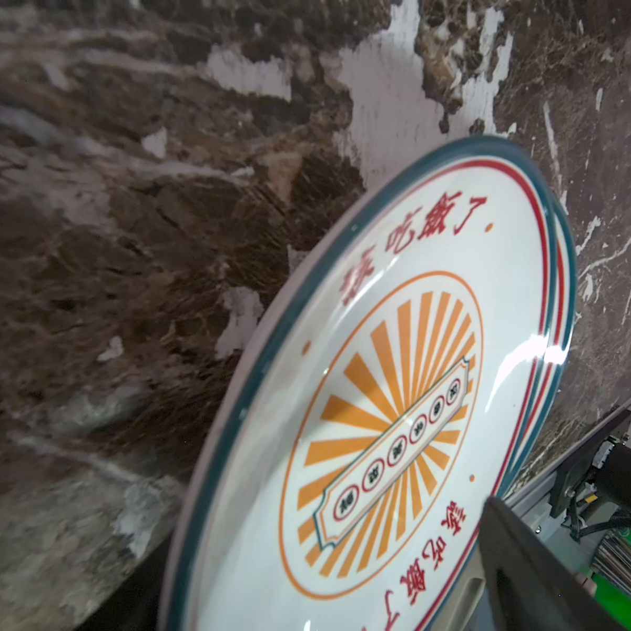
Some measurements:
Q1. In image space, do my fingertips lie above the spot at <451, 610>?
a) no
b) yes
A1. b

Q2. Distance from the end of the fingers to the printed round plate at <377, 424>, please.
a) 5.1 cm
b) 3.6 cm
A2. b

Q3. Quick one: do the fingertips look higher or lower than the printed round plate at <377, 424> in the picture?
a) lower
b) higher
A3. a

